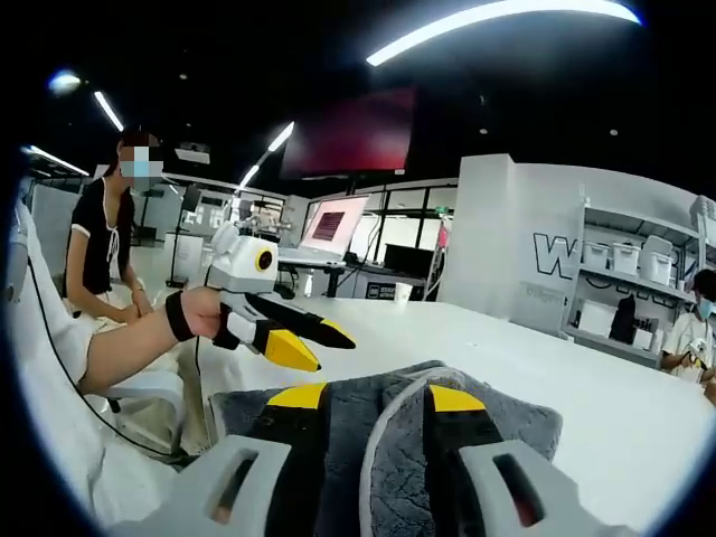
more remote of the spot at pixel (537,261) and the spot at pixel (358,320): The spot at pixel (537,261)
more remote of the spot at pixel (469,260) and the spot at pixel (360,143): The spot at pixel (469,260)
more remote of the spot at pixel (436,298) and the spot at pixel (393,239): The spot at pixel (393,239)
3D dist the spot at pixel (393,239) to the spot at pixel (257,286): 4.50 meters
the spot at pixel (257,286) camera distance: 0.26 meters
